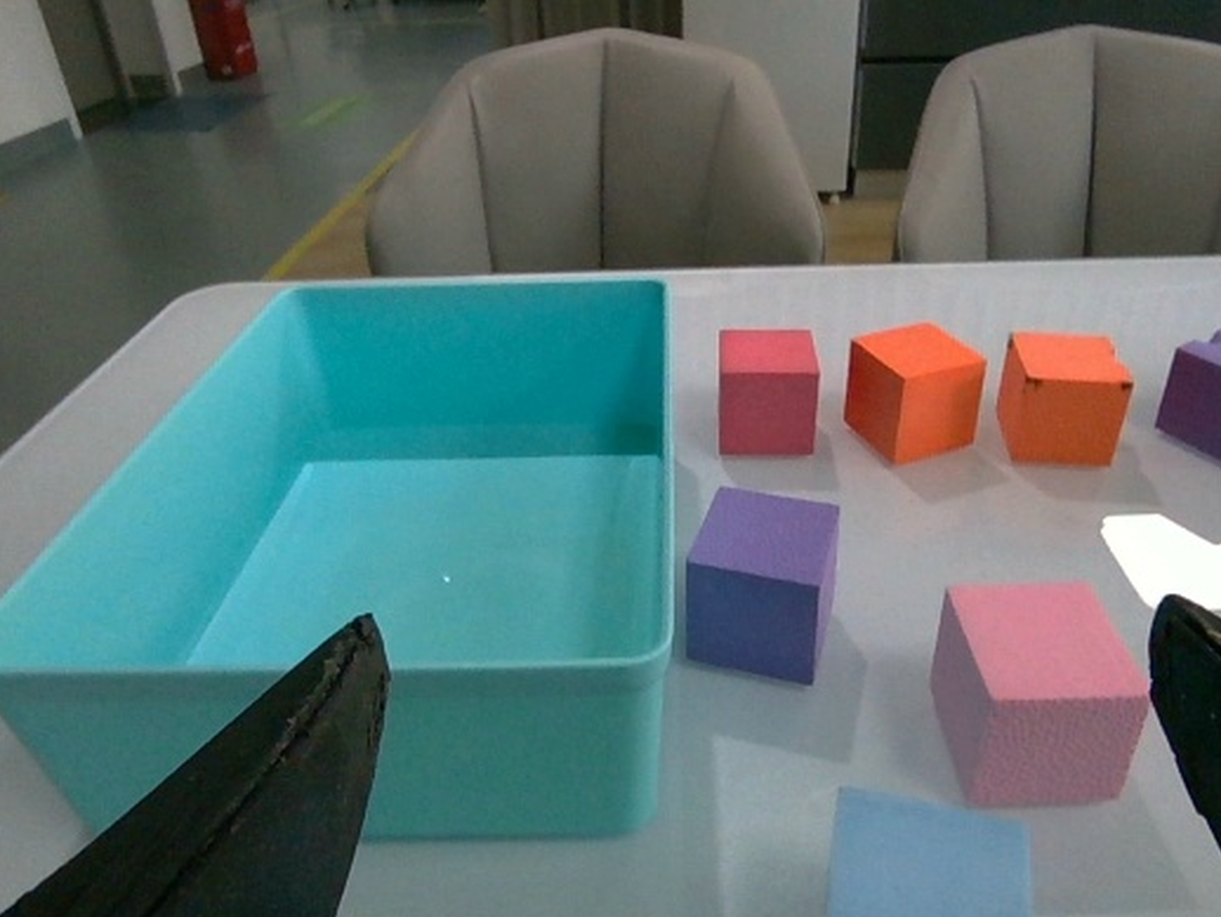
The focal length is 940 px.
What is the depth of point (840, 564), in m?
0.493
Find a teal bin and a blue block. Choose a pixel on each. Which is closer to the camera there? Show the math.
Teal bin: at (434, 456), depth ~ 58.1 cm
Blue block: at (927, 878), depth ~ 27.1 cm
Depths: 27.1 < 58.1
Closer to the camera: blue block
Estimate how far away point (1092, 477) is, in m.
0.556
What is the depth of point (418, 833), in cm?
35.0
